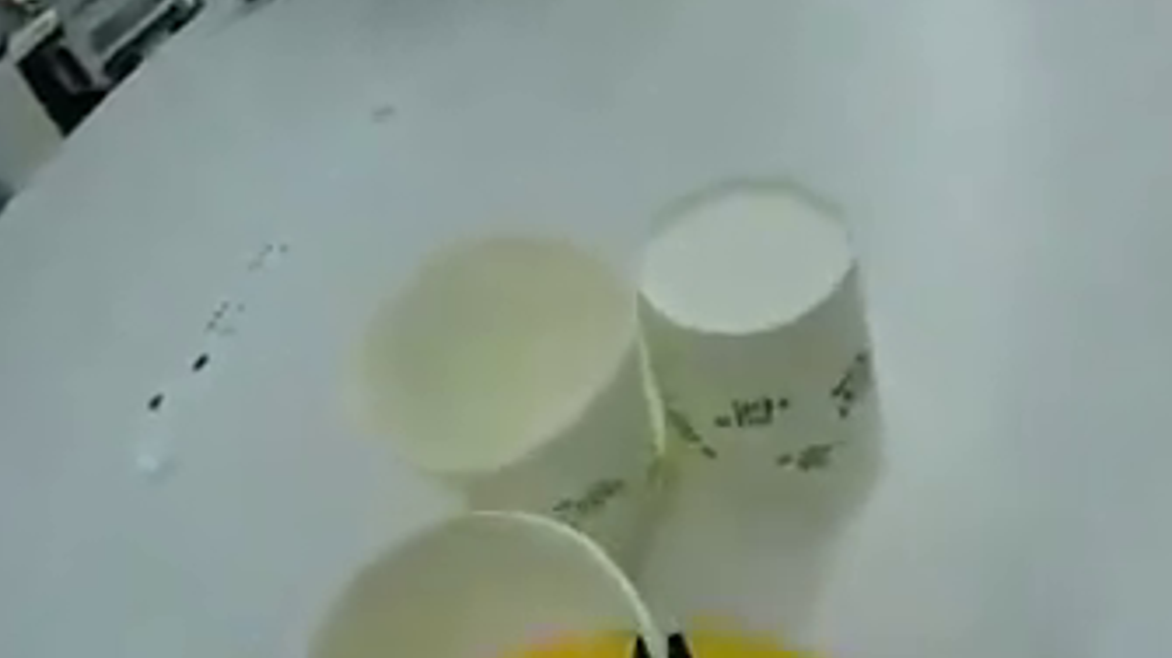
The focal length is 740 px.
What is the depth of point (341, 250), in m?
0.354
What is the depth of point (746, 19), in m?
0.416
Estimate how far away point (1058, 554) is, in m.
0.179
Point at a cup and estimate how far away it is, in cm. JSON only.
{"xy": [757, 330], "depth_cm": 15.5}
